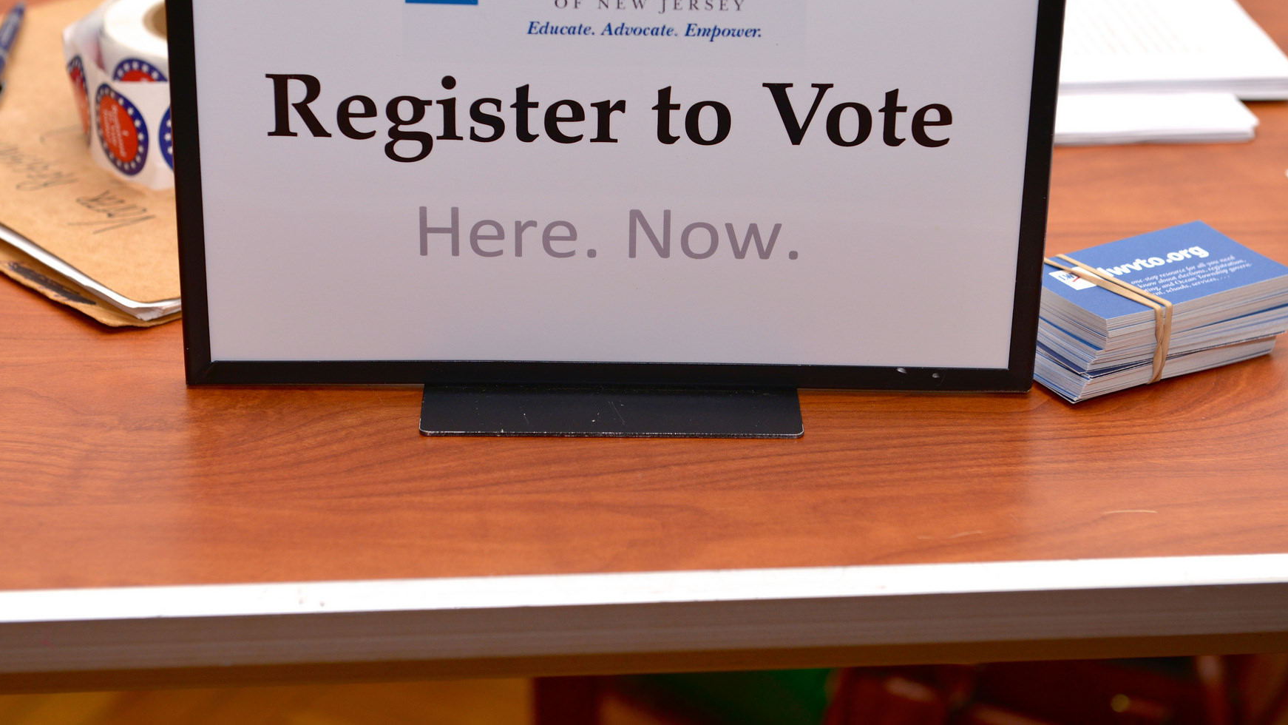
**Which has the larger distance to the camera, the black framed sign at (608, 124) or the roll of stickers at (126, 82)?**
The roll of stickers, it's more distant.

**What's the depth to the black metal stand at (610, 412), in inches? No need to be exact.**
About 30 in.

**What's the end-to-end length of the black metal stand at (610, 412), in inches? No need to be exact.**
About 6 in, I think.

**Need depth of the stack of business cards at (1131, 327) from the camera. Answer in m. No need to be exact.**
0.75 m, roughly.

